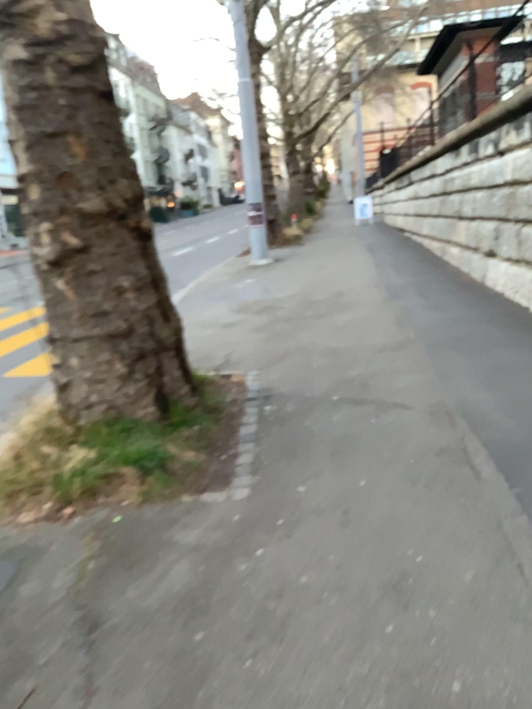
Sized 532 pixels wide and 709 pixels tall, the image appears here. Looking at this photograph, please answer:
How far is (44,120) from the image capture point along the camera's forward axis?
353cm

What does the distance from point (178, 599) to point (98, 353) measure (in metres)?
1.83

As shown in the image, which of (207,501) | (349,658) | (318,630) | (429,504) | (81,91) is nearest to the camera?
(349,658)

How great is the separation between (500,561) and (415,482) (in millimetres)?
766

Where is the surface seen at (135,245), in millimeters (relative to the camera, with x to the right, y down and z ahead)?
(-851, -714, 4009)

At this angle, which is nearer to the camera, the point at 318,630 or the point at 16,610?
the point at 318,630

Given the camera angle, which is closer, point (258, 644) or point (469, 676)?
point (469, 676)

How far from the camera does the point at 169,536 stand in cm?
292

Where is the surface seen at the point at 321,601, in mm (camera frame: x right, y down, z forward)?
(208, 932, 2324)

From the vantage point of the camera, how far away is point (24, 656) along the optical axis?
87.4 inches

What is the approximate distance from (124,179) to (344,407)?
2.10 meters

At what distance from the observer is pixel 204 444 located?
3.94 metres

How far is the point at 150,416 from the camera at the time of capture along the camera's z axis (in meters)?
4.01

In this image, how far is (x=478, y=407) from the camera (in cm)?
401

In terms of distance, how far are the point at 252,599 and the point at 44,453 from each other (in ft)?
6.07

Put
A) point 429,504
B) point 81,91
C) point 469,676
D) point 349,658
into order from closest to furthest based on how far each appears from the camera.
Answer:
point 469,676 < point 349,658 < point 429,504 < point 81,91

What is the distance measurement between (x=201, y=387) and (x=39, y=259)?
1670mm

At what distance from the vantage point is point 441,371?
15.7 ft

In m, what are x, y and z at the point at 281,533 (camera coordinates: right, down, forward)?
(0.07, 0.83, 2.84)

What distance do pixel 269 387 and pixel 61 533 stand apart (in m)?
2.18

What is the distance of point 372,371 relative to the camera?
494 centimetres

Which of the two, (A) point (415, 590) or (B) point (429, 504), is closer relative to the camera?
(A) point (415, 590)

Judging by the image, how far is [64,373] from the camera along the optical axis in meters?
3.86
